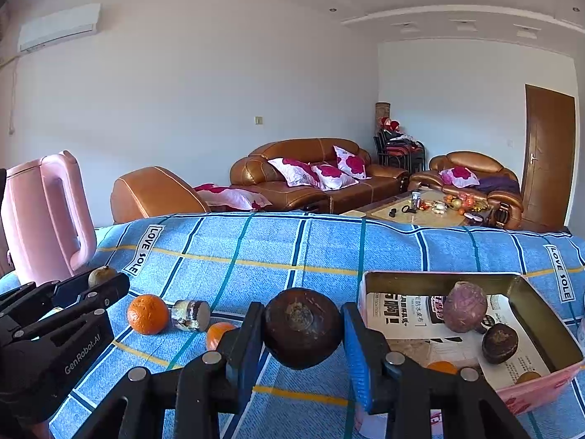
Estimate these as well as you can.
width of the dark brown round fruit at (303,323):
3.5 cm
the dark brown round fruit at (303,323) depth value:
10.1 cm
